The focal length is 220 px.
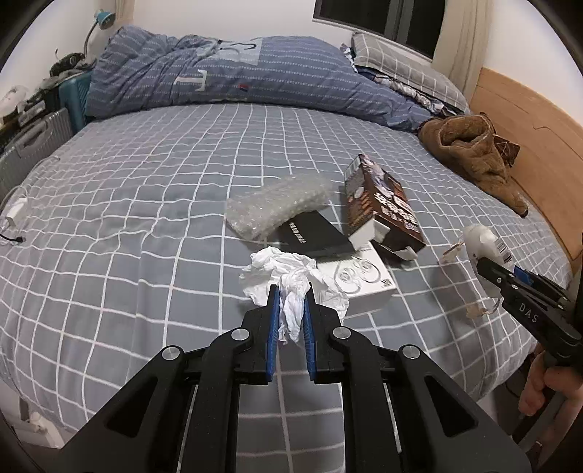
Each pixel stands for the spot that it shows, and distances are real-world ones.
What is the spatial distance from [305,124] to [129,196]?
52.7 centimetres

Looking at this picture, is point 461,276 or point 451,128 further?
point 451,128

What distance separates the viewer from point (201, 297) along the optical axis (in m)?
0.19

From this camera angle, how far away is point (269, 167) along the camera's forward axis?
383 mm

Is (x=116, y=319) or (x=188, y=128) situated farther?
(x=188, y=128)

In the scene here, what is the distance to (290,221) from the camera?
0.27m

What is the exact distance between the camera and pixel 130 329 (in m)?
0.16

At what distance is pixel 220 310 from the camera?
0.19 m

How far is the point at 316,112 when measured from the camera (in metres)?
0.73

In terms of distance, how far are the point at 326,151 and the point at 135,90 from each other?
748 mm

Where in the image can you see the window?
(383, 22)

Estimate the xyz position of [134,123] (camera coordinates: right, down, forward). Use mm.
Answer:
(-517, -387, 540)

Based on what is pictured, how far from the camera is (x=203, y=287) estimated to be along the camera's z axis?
0.659 feet

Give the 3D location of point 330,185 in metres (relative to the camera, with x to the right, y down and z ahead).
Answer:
(0.055, -0.073, 0.294)

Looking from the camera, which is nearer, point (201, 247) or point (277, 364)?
point (277, 364)

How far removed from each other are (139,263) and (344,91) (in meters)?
0.84

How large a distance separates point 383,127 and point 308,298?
0.91 m

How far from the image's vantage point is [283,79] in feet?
2.11
